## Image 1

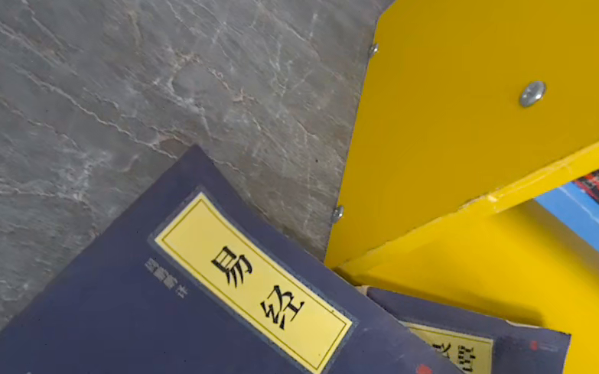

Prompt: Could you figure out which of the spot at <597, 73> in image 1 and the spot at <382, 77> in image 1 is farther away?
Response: the spot at <382, 77> in image 1

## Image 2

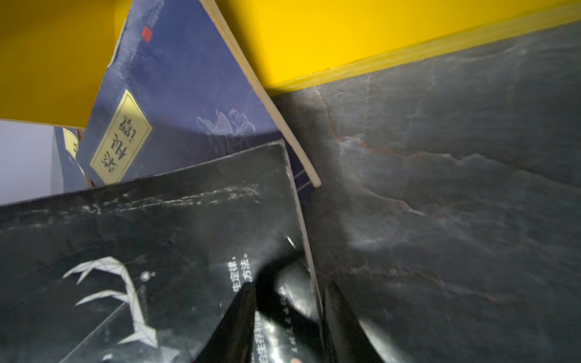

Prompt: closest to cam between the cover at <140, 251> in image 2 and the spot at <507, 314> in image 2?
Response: the spot at <507, 314> in image 2

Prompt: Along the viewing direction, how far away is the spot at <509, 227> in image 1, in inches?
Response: roughly 15.2 inches

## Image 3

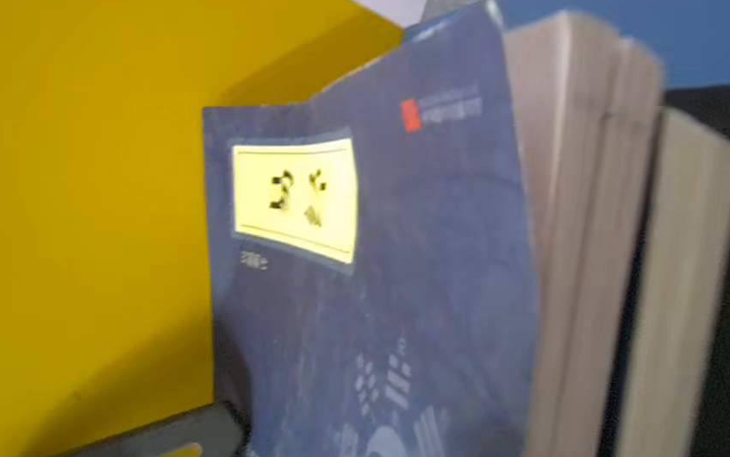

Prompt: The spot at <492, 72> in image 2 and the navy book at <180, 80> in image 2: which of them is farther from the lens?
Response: the navy book at <180, 80> in image 2

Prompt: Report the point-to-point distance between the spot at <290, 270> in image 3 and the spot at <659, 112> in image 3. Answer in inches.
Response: roughly 4.6 inches

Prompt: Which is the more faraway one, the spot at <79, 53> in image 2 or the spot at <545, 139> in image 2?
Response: the spot at <79, 53> in image 2

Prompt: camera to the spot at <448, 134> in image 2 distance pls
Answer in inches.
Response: roughly 3.1 inches

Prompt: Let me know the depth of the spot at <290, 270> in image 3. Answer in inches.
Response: roughly 7.1 inches

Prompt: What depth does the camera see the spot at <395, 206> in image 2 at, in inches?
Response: roughly 3.6 inches

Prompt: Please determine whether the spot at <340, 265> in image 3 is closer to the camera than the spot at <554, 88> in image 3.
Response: no

